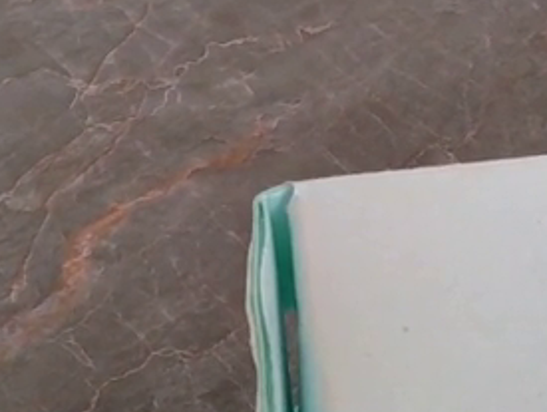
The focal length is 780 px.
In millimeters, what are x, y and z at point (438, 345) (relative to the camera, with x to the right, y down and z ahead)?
(13, 11, 59)

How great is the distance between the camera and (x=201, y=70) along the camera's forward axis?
275mm

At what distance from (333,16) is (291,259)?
241 millimetres

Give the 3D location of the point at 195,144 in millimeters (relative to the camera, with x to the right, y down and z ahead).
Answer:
(-25, -20, 257)

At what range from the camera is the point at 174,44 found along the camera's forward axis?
28.0 cm

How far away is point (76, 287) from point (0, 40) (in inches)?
3.91

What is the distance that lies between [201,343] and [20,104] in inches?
3.99

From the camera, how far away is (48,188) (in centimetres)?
24.1

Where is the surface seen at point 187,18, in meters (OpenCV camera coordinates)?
(-0.030, -0.067, 0.288)

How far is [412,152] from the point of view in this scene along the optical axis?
0.27m

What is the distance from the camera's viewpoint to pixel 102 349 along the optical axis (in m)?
0.21

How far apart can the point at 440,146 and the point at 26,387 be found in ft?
0.50

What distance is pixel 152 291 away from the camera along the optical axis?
0.741 ft

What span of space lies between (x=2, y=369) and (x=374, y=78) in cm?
15.8

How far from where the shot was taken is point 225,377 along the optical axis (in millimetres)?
214

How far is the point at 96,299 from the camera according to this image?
0.22 meters

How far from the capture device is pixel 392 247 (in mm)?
66
